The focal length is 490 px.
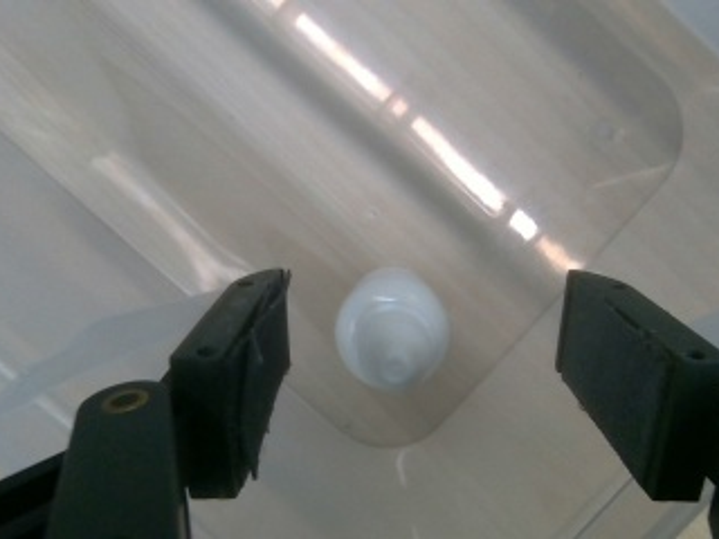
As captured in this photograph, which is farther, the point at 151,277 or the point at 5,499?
the point at 151,277

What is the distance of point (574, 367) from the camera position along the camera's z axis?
101 mm

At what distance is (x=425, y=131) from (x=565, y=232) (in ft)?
0.209

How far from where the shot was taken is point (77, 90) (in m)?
0.183

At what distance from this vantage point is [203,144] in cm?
18.2

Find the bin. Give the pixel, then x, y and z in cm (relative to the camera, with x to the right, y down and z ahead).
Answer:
(598, 135), at (8.8, -4.9, 17.5)

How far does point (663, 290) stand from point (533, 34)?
0.349 feet

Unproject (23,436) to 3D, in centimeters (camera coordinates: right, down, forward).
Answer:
(-13.0, 6.5, 19.4)

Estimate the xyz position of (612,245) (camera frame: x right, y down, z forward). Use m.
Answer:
(0.094, -0.009, 0.177)

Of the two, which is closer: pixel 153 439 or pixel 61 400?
pixel 153 439

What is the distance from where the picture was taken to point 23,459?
0.194m

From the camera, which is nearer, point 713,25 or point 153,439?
point 153,439

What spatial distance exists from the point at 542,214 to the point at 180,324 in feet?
0.465

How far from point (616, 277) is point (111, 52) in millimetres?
204

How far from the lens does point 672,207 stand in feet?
0.575

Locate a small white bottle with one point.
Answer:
[392,333]

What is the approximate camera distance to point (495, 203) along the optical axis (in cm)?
17.8

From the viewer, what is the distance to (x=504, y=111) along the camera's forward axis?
0.176 metres

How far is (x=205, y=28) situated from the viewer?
0.589 feet
